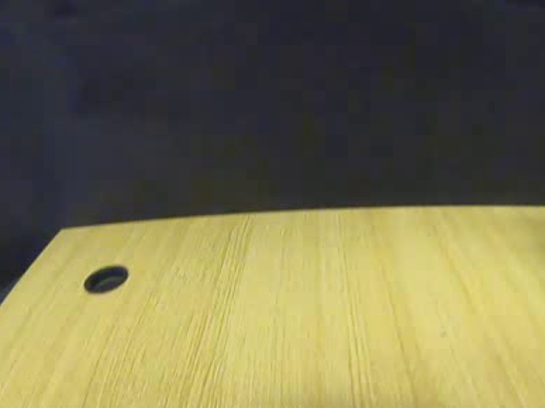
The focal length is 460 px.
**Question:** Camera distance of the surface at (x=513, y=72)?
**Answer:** 464 mm.

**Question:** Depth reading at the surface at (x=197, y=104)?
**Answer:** 506 mm.

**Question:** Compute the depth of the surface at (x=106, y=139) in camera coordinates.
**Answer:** 525 mm.

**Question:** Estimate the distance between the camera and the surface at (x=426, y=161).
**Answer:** 528 mm.

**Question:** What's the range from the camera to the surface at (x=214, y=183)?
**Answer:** 561 mm.

